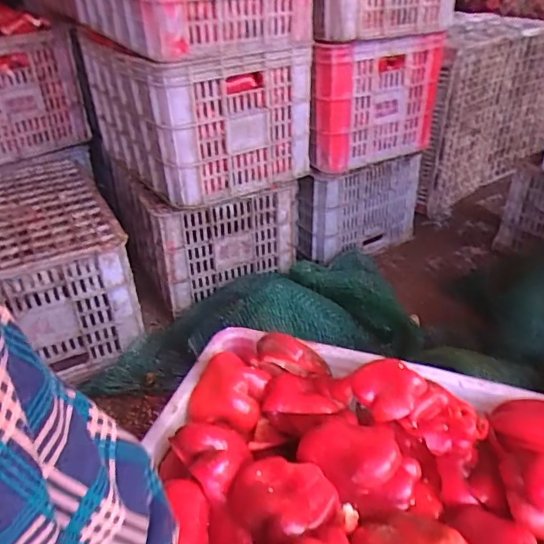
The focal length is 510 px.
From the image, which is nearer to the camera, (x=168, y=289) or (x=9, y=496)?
(x=9, y=496)

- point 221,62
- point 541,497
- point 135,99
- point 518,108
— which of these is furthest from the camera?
point 518,108

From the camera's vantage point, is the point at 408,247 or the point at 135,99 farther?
the point at 408,247

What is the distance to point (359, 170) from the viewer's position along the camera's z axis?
1238 mm

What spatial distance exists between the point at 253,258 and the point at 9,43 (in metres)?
0.70

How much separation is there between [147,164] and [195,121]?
20.8 cm

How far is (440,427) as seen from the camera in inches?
22.30

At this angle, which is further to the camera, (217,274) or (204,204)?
(217,274)

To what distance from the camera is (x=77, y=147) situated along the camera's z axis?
1295 mm

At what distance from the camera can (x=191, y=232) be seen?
42.40 inches

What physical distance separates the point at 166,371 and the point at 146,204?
1.143 ft

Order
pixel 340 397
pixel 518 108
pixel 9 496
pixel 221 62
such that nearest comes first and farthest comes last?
pixel 9 496
pixel 340 397
pixel 221 62
pixel 518 108

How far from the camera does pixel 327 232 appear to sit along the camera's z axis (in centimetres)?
131.7

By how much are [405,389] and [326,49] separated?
2.337ft

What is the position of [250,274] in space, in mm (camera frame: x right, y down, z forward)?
(-51, 6, 1213)

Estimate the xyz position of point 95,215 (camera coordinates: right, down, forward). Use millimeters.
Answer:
(-356, -113, 1017)

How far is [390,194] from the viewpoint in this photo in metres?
1.36

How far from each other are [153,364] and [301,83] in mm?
642

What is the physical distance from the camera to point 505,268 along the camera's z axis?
4.682ft

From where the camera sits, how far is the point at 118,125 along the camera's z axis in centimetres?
111.0

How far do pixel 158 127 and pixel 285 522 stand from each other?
698mm

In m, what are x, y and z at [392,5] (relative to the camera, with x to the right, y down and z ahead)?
(0.246, -0.542, 1.028)

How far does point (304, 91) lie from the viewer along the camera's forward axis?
40.73 inches
